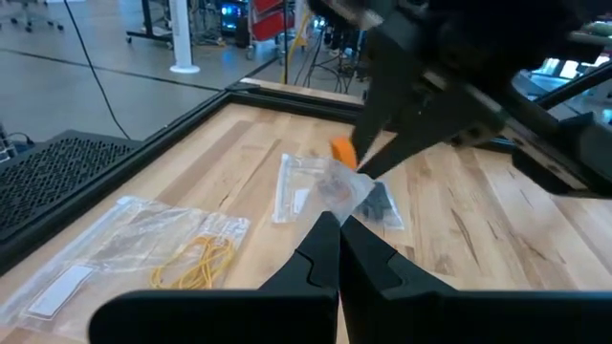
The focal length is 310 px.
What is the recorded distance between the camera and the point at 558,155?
13.7 cm

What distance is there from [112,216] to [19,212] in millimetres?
331

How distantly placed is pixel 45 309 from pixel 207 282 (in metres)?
0.12

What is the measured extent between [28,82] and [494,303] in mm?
3445

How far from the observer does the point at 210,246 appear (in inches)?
12.30

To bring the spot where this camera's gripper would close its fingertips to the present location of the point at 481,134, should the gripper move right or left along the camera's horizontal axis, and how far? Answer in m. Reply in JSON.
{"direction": "right", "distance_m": 0.066}

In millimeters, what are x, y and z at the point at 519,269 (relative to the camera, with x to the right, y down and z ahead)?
(230, 104, 335)

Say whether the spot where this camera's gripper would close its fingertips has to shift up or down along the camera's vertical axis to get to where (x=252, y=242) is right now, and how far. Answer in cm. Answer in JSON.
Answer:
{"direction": "down", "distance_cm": 5.1}

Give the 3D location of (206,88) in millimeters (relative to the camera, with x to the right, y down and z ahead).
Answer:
(-936, -791, 2822)

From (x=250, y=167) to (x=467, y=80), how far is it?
346 millimetres

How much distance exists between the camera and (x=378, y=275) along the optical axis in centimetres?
6.4

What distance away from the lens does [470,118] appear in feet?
0.43

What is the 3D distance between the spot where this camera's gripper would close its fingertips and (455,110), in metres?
0.07

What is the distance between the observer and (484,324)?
0.118ft

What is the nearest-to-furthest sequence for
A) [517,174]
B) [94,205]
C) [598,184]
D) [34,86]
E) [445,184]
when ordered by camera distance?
1. [598,184]
2. [94,205]
3. [445,184]
4. [517,174]
5. [34,86]

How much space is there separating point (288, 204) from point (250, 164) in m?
0.10

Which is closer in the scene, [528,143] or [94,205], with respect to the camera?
[528,143]

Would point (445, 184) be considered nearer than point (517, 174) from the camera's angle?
Yes

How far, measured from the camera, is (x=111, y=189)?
1.205 ft

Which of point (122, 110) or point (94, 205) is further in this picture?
point (122, 110)

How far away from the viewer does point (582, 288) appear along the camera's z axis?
1.062 ft

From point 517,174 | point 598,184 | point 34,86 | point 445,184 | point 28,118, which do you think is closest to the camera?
point 598,184

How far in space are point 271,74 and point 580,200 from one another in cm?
320.5

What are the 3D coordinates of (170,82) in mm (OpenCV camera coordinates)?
(-1276, -855, 2853)

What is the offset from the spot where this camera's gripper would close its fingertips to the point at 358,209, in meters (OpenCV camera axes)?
(0.051, 0.024, 0.275)

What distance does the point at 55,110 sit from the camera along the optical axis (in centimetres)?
213.9

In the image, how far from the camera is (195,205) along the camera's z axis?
14.34 inches
